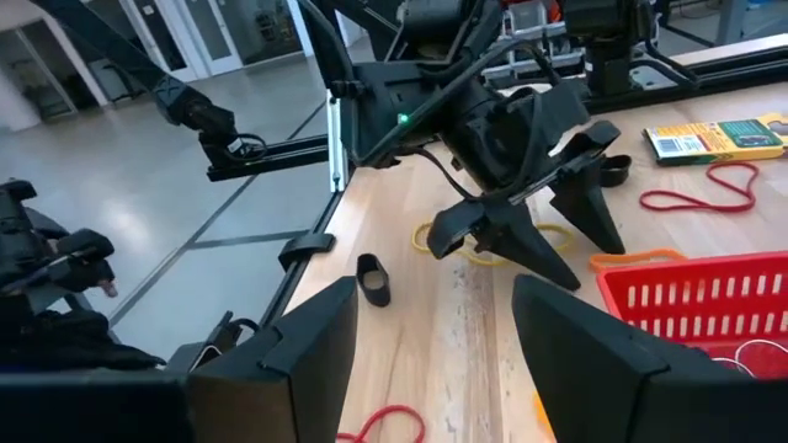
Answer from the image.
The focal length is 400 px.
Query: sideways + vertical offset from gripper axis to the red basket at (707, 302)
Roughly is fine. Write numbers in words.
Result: Seventeen centimetres right, seven centimetres down.
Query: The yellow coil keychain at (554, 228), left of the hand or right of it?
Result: Right.
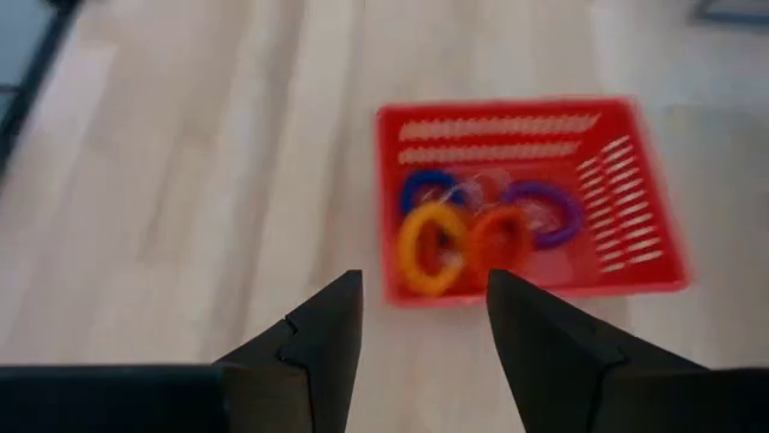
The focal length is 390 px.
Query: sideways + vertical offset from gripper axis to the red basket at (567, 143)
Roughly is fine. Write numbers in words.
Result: Eleven centimetres right, one centimetre up.
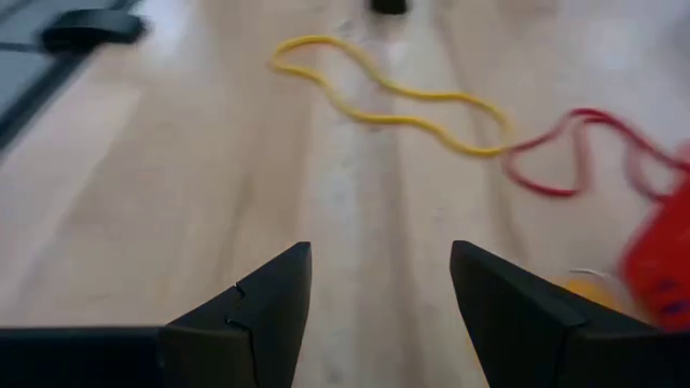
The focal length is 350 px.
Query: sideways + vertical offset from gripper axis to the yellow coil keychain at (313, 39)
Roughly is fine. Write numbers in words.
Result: Three centimetres left, seven centimetres up.
